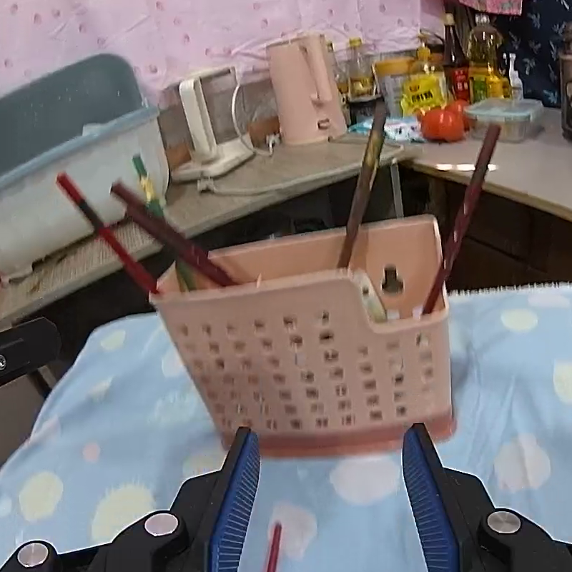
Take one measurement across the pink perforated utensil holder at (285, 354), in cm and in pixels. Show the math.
Real size ≈ 15.9 cm
Opposite edges: (291, 237), (325, 454)
Apparent size = √((325 − 291)² + (454 − 237)²) = 220 px
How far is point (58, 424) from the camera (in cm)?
39.2
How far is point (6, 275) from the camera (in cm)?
62.4
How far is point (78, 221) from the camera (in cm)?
64.2
